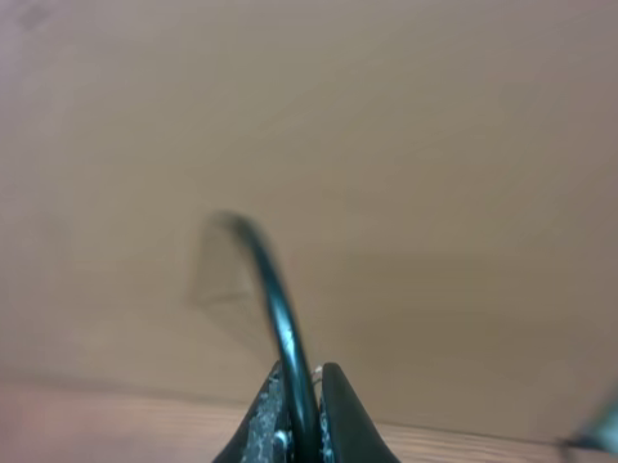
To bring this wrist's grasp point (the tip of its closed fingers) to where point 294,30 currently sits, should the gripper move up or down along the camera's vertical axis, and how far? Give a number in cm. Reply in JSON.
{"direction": "up", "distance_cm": 18.8}

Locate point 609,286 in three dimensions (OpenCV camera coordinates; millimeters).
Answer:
(307, 56, 417)

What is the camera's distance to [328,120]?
0.354 m

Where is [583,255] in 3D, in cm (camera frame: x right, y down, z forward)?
(26.8, 2.3, 39.9)

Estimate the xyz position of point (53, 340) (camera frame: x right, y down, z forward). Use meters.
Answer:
(-0.360, 0.153, 0.592)

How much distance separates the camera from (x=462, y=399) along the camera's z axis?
55.9 cm

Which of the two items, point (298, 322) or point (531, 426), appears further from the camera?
point (531, 426)

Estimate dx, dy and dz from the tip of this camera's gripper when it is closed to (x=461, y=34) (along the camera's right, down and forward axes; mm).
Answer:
(110, -179, 206)

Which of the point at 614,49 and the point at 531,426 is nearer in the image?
the point at 614,49

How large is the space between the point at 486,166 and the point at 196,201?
0.905 feet

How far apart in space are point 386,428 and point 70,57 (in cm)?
59.5

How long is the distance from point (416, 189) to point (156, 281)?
318 mm

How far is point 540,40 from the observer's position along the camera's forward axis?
29.6 cm

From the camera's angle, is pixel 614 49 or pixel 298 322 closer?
pixel 614 49

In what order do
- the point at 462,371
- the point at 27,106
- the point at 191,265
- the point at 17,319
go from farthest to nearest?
the point at 17,319
the point at 462,371
the point at 191,265
the point at 27,106

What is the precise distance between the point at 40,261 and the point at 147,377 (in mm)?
227

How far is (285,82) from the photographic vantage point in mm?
341

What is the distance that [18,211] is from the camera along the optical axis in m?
0.462

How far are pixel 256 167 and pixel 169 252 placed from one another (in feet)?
0.512

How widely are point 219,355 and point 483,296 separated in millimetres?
345

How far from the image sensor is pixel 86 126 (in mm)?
390

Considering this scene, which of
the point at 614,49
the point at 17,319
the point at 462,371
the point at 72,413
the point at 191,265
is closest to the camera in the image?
the point at 614,49

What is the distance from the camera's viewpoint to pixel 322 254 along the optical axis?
0.441 metres

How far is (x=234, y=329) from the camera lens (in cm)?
53.2

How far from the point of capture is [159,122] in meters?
0.378

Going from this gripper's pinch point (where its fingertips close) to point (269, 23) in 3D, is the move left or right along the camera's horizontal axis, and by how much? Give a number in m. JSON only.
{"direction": "left", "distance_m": 0.031}

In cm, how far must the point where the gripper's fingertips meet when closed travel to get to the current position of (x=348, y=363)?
47.0
